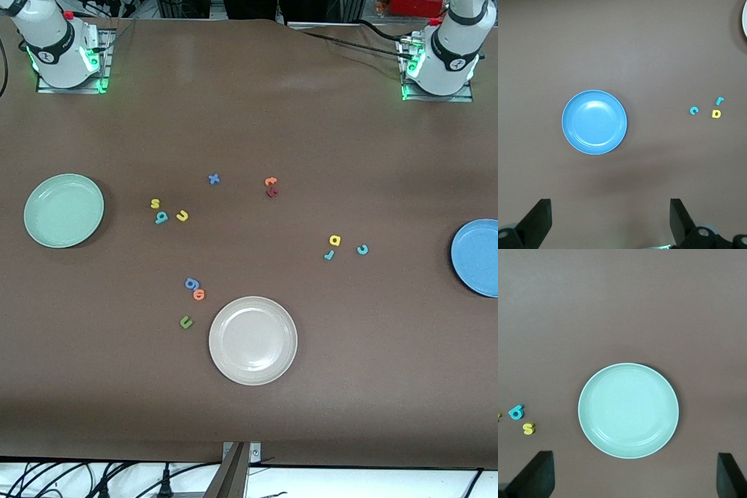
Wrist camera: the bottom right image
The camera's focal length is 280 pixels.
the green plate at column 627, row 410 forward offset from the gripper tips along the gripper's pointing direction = 39.4 cm.
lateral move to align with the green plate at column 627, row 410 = 4.4 cm to the left.
